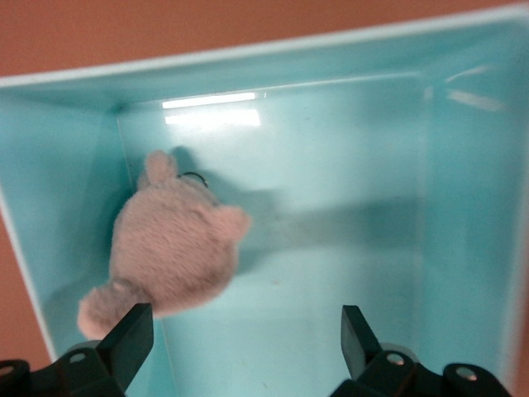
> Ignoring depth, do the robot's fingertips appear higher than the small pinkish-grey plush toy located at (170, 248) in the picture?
no
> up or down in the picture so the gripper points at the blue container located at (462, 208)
up
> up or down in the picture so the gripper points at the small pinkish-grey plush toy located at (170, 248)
up
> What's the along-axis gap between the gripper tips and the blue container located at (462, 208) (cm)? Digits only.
1.8
